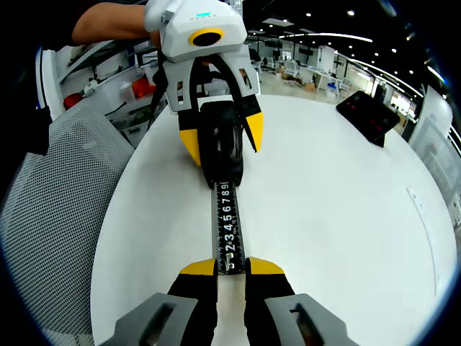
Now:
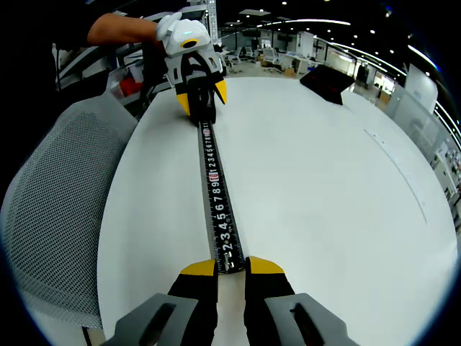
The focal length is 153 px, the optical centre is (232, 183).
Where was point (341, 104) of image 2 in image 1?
[381, 145]
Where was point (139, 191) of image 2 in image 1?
[127, 292]
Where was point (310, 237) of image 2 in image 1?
out of view
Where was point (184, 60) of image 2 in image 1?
[196, 69]
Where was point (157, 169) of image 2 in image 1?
[147, 266]
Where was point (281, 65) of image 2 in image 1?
[301, 79]
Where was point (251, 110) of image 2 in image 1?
[289, 162]
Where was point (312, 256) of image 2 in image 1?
out of view
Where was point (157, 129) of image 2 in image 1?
[152, 176]
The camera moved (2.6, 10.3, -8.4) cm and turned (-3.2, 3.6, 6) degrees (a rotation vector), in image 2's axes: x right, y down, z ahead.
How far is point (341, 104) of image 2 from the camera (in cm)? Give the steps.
Match in image 1: (381, 145)
Lens distortion: too large to triangulate
Depth by eye ≈ 35.4 cm
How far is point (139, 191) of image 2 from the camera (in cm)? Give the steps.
Match in image 1: (127, 292)
Lens distortion: too large to triangulate
Depth by eye ≈ 17.9 cm
